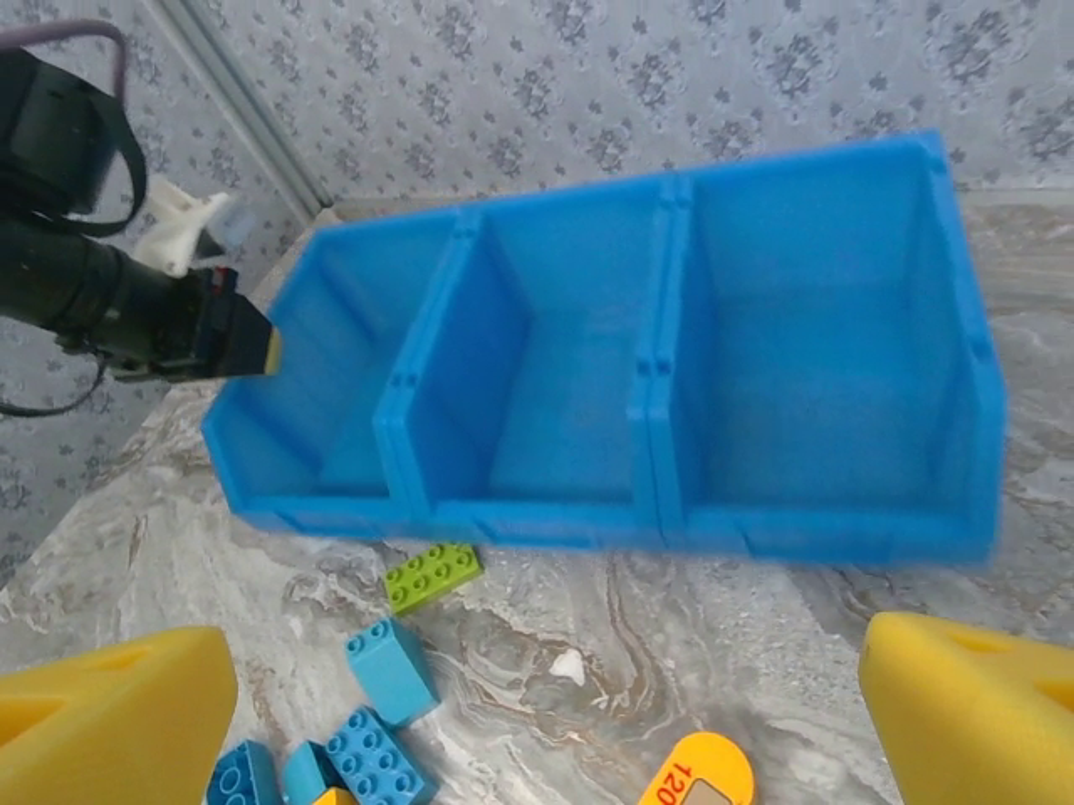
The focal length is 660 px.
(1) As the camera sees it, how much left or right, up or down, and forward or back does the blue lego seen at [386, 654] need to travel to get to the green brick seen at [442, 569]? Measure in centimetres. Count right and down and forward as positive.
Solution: 2.4, -3.6, 5.2
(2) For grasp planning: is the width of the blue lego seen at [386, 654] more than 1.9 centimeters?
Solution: Yep
